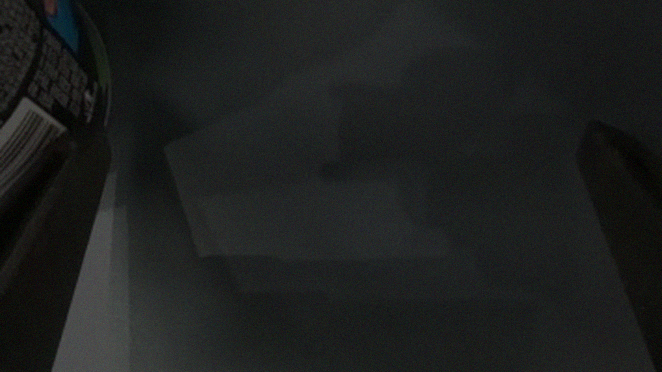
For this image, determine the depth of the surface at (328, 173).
15.2 cm.
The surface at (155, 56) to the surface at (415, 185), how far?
7.2 cm.
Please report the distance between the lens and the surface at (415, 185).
15.5 cm.
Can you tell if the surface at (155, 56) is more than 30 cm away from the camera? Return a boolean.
False
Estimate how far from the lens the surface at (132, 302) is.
13.9 cm.
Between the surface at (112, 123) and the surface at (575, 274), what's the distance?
12.1 cm.
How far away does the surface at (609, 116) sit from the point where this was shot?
16.7 cm.
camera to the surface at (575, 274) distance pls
15.9 cm.
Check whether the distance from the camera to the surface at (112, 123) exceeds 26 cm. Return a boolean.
False
